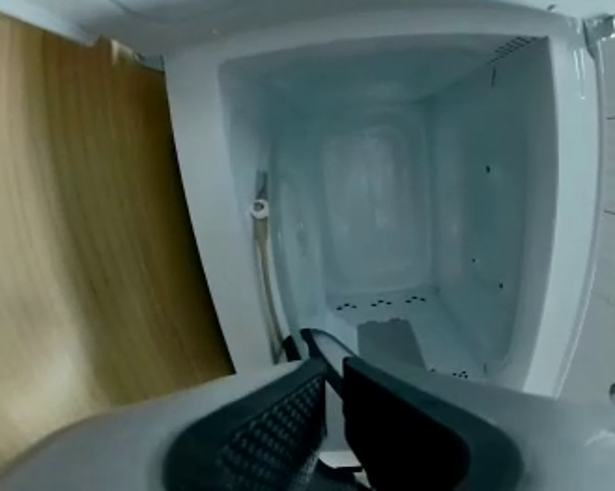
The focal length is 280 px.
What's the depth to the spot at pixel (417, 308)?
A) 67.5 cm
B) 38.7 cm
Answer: B
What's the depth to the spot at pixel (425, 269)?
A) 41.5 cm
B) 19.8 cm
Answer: A
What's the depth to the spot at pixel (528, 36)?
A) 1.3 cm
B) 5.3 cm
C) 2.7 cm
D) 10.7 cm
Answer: D
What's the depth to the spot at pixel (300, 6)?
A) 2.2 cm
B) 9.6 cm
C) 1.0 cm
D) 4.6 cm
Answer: B
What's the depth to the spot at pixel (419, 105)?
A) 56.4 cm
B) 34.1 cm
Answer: B
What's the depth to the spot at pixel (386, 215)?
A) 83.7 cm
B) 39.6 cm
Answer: B
